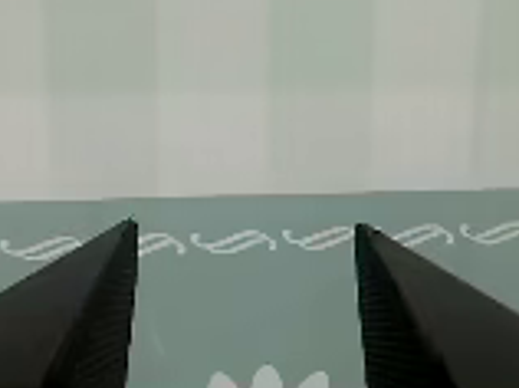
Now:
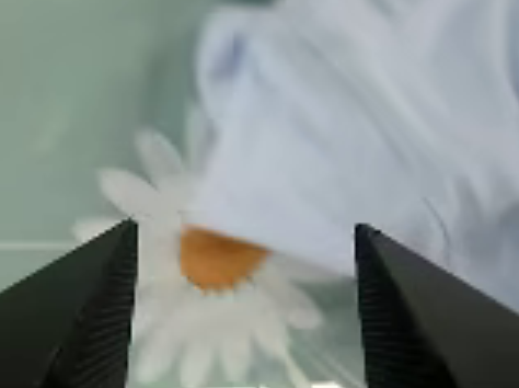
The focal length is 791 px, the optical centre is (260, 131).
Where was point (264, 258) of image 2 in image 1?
out of view
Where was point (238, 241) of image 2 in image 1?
out of view
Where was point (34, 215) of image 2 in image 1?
out of view
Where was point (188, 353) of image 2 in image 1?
out of view
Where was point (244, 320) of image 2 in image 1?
out of view
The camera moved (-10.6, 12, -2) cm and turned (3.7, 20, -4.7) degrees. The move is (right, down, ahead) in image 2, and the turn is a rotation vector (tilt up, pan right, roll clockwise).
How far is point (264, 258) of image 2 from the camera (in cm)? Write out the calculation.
Match in image 1: out of view, so can't triangulate
Estimated depth ≈ 31.6 cm
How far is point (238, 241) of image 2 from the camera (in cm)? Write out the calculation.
Match in image 1: out of view, so can't triangulate
Estimated depth ≈ 31.0 cm
